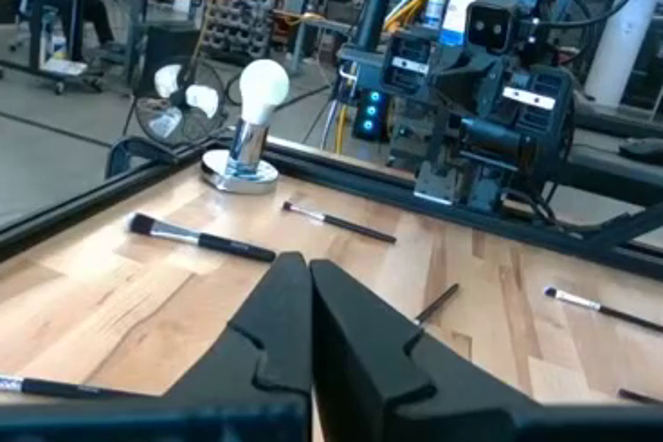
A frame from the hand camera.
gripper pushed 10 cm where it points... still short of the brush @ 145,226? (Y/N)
Y
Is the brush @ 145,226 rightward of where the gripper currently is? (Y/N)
N
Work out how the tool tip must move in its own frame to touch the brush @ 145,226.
left 9.7 cm / down 12.5 cm / forward 29.9 cm
